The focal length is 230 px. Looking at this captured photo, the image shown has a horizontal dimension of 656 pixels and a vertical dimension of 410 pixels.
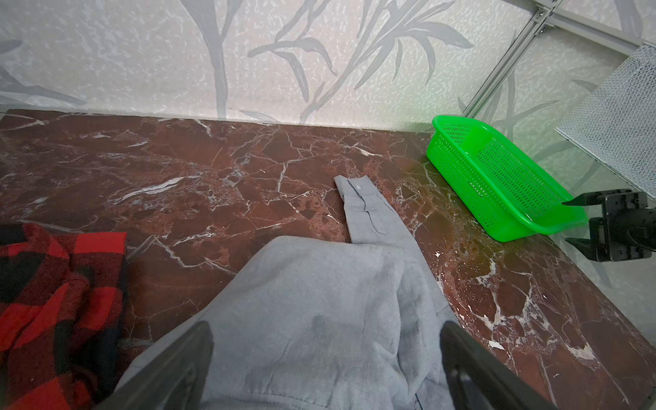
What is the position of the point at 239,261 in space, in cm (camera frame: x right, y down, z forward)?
(-12.9, 7.9, 34.1)

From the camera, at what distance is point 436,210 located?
1.802 ft

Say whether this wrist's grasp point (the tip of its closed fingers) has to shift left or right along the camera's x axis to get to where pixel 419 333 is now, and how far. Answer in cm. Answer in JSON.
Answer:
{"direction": "right", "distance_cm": 11.7}

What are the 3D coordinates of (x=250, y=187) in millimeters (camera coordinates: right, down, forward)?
(-143, -30, 433)

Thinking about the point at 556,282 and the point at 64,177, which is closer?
the point at 64,177

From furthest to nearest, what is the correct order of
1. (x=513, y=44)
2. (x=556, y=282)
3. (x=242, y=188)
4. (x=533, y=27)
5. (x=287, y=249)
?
(x=513, y=44) → (x=533, y=27) → (x=556, y=282) → (x=242, y=188) → (x=287, y=249)

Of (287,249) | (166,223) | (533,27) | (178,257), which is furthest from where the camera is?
(533,27)

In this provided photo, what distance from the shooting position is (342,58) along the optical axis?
55.7 cm

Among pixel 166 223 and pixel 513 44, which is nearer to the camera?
pixel 166 223

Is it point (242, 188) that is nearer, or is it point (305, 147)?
point (242, 188)

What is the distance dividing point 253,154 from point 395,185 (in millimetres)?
336

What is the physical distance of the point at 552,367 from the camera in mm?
379

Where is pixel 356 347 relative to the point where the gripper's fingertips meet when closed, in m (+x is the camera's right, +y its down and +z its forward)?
(0.031, 0.086, 0.140)

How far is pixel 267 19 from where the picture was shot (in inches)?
17.86

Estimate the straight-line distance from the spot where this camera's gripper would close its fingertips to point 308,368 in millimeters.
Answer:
154

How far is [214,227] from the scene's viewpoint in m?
0.36

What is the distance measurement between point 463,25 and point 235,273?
2.519 feet

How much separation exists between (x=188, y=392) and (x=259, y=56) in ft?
1.83

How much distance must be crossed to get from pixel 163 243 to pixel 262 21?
16.65 inches

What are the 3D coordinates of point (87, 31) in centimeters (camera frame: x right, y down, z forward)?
(-39.8, -26.9, 38.2)

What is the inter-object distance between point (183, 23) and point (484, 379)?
1.916 ft

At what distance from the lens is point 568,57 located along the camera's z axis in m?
0.60

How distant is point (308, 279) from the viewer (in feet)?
0.90

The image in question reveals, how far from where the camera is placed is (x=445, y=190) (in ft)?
2.00

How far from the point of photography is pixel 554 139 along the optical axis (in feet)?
2.10

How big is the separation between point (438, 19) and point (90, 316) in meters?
0.80

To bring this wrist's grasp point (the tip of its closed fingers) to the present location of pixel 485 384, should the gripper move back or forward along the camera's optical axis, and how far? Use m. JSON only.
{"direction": "back", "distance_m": 0.026}
